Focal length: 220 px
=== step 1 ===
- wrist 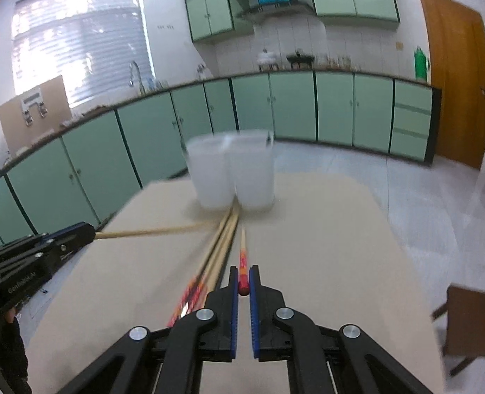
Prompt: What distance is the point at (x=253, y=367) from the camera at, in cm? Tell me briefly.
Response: Approximately 16 cm.

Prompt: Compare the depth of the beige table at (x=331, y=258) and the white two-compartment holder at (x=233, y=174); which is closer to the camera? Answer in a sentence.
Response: The beige table sits closer.

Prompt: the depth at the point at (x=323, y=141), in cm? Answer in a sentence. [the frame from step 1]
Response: The depth is 204 cm.

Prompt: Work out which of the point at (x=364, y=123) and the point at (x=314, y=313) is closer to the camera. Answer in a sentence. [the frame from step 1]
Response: The point at (x=314, y=313) is the nearer one.

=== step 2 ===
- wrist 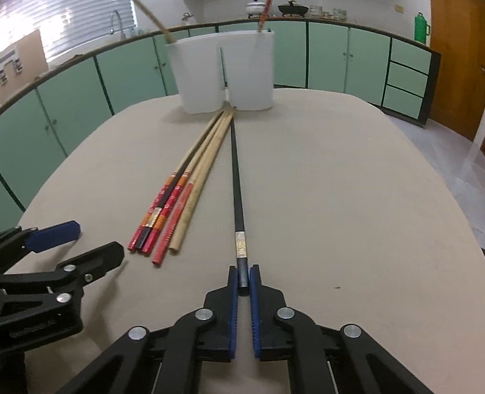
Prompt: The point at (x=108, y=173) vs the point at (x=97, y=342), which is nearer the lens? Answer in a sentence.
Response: The point at (x=97, y=342) is the nearer one.

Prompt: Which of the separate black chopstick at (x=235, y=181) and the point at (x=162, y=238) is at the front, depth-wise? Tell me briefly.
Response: The point at (x=162, y=238), by the look of it.

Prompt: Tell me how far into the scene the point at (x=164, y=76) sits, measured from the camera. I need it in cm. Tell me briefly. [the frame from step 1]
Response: About 208 cm.

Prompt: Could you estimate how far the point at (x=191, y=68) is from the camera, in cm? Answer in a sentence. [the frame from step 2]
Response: It's about 26 cm away.

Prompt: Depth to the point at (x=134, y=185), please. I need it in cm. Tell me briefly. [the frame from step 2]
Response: Maybe 21 cm.

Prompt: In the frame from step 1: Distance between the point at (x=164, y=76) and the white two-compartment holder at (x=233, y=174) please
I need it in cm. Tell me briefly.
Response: Approximately 235 cm.

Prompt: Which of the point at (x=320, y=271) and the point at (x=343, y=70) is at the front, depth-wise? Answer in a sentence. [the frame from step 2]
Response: The point at (x=320, y=271) is closest.

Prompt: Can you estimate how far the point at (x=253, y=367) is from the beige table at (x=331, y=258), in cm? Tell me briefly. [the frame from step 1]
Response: 18 cm or so.

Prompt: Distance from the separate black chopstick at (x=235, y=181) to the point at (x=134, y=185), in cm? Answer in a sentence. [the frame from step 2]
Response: It's about 11 cm.

